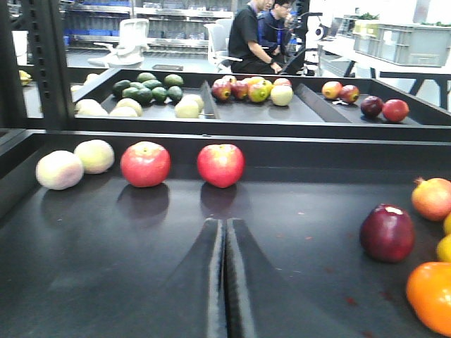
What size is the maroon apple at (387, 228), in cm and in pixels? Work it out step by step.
Physical span ≈ 8.7 cm
Edges: (384, 262), (391, 204)
Apparent span = √((391 - 384)² + (262 - 204)²) = 58 px
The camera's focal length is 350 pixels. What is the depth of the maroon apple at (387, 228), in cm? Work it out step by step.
Distance = focal length × physical span / apparent span = 350 × 8.7 / 58 = 52.5 cm
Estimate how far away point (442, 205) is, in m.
0.611
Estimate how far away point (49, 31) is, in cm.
75.9
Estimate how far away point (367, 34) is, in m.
2.470
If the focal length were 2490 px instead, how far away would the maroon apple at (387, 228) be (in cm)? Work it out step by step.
Distance = focal length × physical span / apparent span = 2490 × 8.7 / 58 = 373.5 cm
